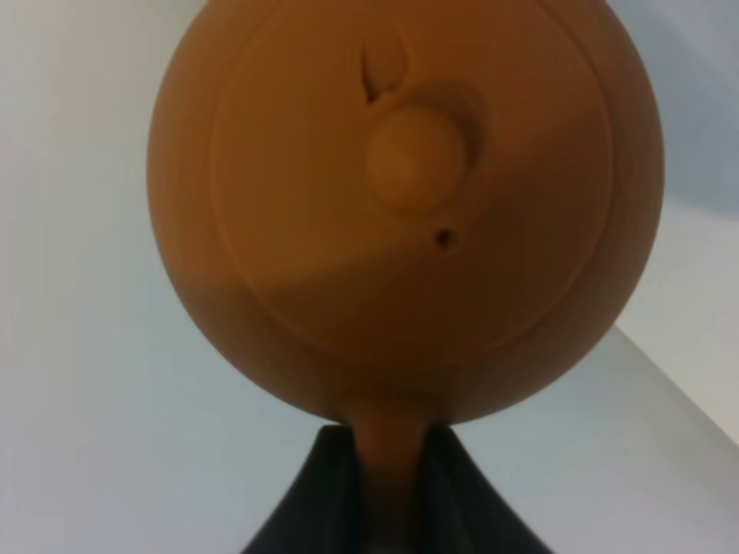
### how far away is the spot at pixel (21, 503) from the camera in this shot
0.331 m.

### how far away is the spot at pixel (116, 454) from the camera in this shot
0.310 m.

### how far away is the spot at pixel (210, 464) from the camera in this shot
0.303 m.

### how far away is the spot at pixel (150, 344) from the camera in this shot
0.292 m.

